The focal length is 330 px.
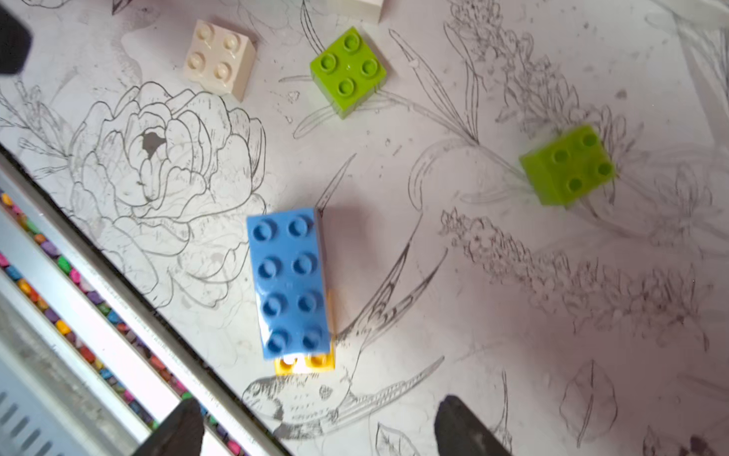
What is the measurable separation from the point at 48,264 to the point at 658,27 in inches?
15.67

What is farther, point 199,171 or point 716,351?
point 716,351

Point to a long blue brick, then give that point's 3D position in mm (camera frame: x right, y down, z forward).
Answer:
(289, 286), at (-35, 25, 149)

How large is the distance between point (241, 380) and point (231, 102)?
0.166m

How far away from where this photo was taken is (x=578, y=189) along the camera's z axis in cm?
19.6

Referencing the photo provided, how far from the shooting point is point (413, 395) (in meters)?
0.218

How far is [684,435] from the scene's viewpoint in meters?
0.232

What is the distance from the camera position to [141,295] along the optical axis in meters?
0.208

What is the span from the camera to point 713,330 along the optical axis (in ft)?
0.754

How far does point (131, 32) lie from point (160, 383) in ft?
0.693

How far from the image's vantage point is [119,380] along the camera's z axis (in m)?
0.202

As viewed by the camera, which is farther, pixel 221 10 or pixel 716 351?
pixel 716 351

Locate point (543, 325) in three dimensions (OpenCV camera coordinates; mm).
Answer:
(106, 55, 222)

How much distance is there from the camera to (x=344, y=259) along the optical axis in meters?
0.211

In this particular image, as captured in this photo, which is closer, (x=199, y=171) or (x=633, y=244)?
(x=199, y=171)

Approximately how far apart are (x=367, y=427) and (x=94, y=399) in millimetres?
180

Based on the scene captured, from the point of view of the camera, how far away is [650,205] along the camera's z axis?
0.734 feet

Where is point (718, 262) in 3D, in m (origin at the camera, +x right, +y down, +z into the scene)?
(0.204, 0.019, 0.228)
